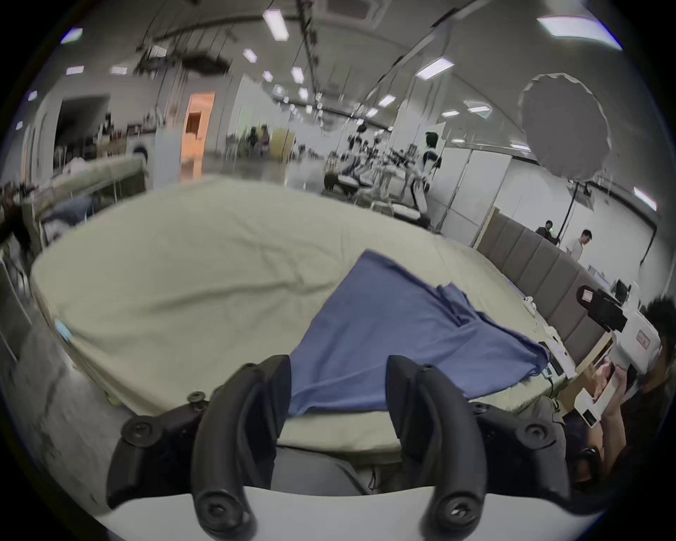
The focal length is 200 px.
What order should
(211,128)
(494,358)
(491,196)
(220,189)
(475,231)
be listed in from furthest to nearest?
(211,128)
(475,231)
(491,196)
(220,189)
(494,358)

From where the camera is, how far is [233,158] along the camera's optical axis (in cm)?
544.8

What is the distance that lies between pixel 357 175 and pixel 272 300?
5.327 metres

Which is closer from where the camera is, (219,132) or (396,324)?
(396,324)

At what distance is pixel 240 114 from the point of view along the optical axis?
16.291ft

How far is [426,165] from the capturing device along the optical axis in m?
2.238

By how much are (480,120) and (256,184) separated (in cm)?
981.9

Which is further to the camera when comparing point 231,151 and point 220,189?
point 231,151

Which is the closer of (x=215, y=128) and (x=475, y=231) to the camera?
(x=475, y=231)

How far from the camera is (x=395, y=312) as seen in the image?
0.372m

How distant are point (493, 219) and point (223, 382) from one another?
1669mm

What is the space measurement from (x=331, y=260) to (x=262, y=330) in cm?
26.4

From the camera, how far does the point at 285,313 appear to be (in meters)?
0.295

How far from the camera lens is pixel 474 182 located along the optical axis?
8.497ft

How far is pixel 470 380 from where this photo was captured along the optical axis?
0.847ft

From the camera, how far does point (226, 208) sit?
582mm

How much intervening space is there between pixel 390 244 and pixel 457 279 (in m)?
0.284

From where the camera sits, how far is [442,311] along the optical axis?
42.3 centimetres

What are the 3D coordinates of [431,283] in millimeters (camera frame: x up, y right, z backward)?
(-36, 273, -546)

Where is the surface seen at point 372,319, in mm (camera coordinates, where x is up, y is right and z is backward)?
(-84, 60, -337)

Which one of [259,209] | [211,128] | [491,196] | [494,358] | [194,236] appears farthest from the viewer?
[211,128]

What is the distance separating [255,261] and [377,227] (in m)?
0.615

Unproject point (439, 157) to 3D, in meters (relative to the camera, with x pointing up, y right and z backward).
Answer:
(1.551, 1.371, -2.210)
